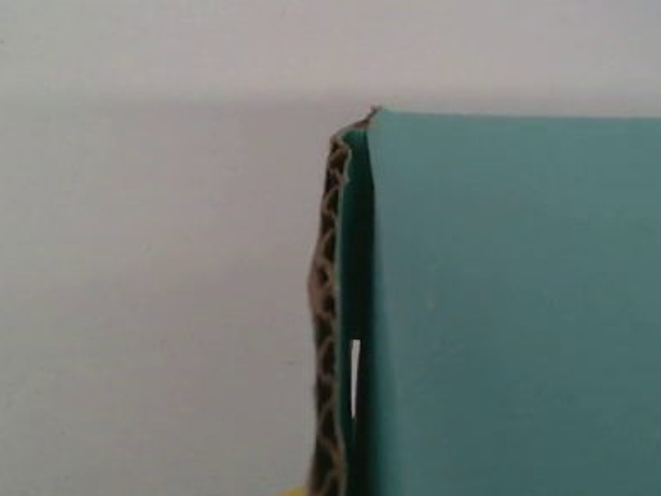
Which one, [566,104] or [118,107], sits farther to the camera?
[566,104]

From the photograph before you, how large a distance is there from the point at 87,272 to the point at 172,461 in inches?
2.14

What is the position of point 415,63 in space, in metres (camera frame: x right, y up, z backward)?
(0.028, 0.061, -0.223)

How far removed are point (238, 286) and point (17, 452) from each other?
0.066 metres

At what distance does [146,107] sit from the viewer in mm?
201

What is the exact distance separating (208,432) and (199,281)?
0.132 ft

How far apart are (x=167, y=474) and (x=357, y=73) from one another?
0.440 ft

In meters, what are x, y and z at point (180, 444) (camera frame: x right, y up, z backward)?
(-0.036, -0.048, -0.161)

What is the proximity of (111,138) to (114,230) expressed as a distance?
0.030 m

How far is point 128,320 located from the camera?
172 millimetres

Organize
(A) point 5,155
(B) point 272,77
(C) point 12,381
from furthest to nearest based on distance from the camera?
(B) point 272,77 → (A) point 5,155 → (C) point 12,381

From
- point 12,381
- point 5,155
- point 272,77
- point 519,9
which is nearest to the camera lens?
point 12,381

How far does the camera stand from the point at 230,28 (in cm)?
21.8

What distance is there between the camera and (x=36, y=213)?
181 mm

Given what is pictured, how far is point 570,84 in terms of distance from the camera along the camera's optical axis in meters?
0.229

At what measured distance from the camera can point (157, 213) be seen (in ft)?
0.612

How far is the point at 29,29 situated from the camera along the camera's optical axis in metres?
0.207

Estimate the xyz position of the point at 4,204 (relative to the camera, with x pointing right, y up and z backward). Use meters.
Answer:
(-0.088, 0.012, -0.181)

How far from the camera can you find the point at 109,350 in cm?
16.8

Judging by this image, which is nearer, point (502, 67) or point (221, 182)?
point (221, 182)

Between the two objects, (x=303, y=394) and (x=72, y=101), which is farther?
(x=72, y=101)

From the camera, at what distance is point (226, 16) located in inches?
8.66
